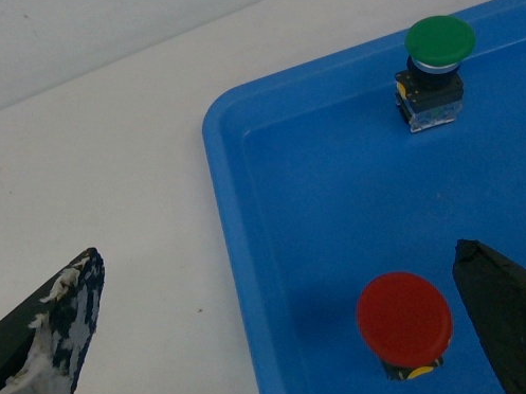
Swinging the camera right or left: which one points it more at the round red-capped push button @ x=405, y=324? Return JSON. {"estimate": "right"}
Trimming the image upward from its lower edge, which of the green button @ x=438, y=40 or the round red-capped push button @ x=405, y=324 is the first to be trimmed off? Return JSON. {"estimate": "the round red-capped push button"}
